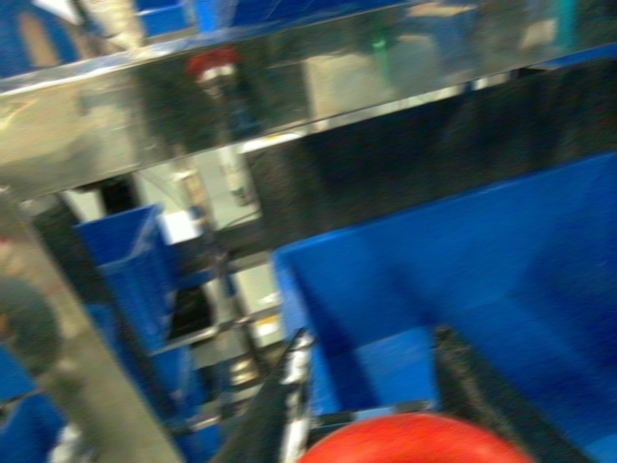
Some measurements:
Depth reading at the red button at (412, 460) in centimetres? 6.1 cm
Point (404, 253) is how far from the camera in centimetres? 52.5 cm
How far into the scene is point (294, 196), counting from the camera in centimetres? 49.5 cm
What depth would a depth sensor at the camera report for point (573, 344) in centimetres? 49.2 cm
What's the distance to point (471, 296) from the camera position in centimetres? 57.2 cm
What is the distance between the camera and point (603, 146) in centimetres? 54.8 cm
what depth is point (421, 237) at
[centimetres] 52.1 cm
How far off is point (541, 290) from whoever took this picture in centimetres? 57.7 cm
